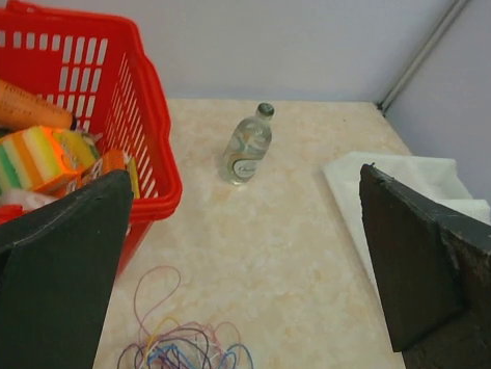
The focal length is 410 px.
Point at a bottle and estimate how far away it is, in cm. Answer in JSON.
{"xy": [250, 140], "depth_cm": 66.8}
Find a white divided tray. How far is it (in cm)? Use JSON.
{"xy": [430, 177], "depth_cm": 89.5}
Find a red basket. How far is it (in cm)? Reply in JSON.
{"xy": [84, 61], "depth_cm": 57.2}
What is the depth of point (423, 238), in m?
0.094
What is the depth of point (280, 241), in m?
0.681
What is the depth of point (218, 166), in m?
0.757
